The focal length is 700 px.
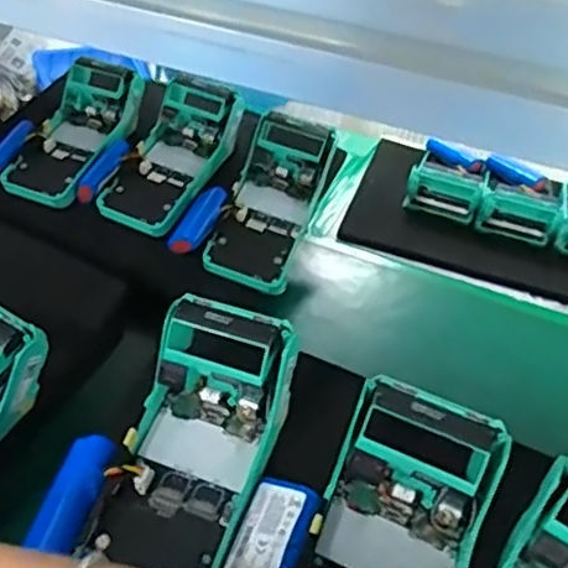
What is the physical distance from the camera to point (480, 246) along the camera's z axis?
2.670ft

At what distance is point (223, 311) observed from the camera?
403 mm

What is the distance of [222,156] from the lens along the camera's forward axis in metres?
0.682

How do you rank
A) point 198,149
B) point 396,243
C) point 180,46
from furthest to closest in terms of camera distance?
point 396,243
point 198,149
point 180,46

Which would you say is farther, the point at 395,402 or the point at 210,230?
the point at 210,230

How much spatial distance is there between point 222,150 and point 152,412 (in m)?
0.331

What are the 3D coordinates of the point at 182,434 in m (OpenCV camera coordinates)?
(-0.061, 0.089, 0.420)

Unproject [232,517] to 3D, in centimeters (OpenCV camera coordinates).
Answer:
(-2.8, 12.2, 37.9)

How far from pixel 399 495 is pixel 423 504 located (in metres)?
0.015

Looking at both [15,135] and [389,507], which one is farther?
[15,135]

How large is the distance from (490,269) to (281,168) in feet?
0.891

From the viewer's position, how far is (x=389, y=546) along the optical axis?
0.386m

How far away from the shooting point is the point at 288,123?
2.139ft

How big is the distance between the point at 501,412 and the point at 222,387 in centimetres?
36.0

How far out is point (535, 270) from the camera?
79.8 cm

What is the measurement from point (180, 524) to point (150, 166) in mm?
384

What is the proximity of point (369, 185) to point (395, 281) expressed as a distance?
0.187m

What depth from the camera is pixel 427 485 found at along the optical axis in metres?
0.386

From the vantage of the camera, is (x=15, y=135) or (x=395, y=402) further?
(x=15, y=135)

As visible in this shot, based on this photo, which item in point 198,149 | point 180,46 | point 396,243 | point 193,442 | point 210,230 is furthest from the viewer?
point 396,243

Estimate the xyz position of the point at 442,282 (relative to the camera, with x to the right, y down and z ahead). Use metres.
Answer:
(0.156, -0.003, 0.723)

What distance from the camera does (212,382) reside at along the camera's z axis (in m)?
0.414

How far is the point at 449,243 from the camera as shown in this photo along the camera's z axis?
2.664ft
